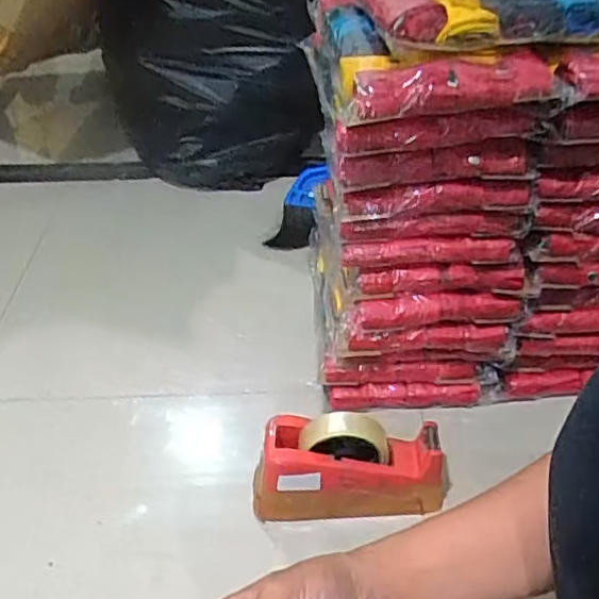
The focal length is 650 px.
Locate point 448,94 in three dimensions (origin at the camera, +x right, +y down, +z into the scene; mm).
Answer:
(131, -181, 567)

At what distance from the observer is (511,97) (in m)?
0.572

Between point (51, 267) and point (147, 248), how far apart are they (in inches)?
6.94

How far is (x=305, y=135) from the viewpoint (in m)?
1.216

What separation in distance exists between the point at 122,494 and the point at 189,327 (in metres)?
0.311

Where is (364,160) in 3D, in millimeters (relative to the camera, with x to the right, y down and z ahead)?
(63, -135, 626)

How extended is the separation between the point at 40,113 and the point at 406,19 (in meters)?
1.918

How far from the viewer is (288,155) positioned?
1210 millimetres

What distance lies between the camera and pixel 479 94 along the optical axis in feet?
1.878

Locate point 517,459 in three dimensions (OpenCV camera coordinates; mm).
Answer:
(262, 191, 783)

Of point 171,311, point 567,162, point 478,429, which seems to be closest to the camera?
point 567,162

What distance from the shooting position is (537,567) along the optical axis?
437 mm

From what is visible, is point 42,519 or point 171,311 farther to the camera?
point 171,311

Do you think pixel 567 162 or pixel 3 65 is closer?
pixel 567 162

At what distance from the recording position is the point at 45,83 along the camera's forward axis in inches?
68.82

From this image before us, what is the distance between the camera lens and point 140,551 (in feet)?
2.317

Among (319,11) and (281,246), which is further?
(281,246)

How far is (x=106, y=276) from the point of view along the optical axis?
110.3 centimetres

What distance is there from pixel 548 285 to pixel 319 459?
1.048 ft

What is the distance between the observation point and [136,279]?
42.71 inches

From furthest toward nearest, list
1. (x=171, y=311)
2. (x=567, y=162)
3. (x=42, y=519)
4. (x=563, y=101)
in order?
(x=171, y=311) → (x=42, y=519) → (x=567, y=162) → (x=563, y=101)

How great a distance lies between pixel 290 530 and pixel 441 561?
305 mm

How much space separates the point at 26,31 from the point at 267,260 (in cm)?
63.6
